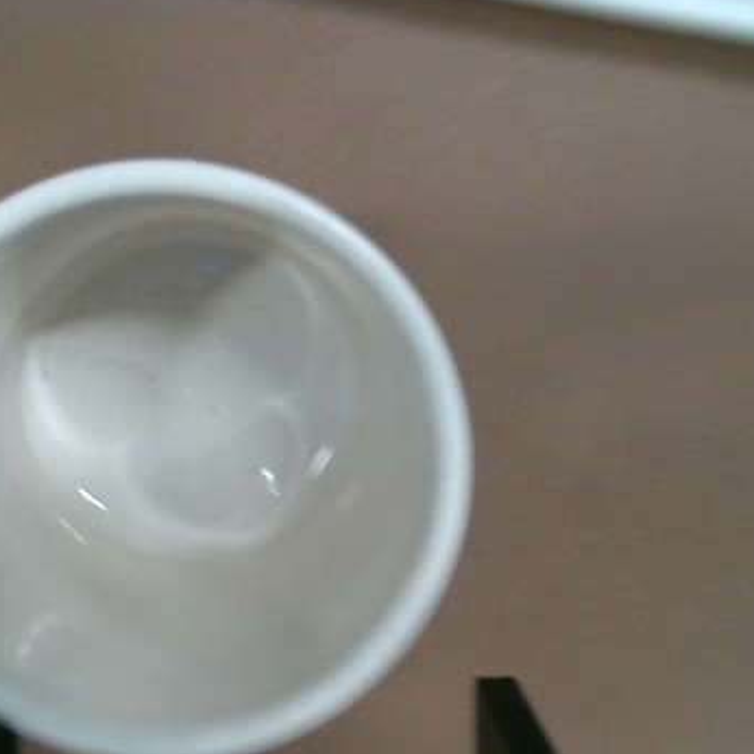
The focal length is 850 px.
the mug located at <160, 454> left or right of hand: left
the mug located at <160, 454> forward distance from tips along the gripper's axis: 3.3 cm
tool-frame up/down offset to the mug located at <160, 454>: 4.2 cm up
